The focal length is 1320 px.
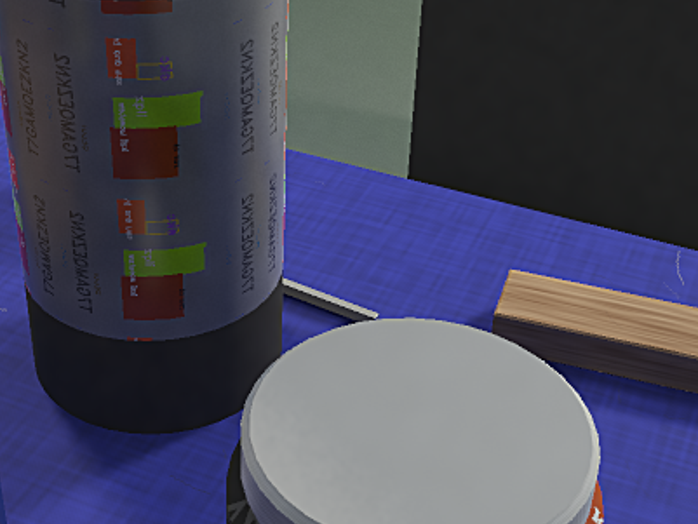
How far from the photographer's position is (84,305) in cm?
40.9

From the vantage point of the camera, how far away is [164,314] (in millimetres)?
408

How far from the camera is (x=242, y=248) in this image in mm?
410

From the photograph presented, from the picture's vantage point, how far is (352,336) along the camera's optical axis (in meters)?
0.33

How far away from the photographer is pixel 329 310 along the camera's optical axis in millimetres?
491

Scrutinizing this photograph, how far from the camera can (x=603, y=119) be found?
1.79 meters

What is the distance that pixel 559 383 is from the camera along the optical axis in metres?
0.32

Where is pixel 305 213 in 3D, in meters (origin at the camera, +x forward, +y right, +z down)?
(0.548, -0.018, -0.020)

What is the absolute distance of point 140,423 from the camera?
43.4 cm
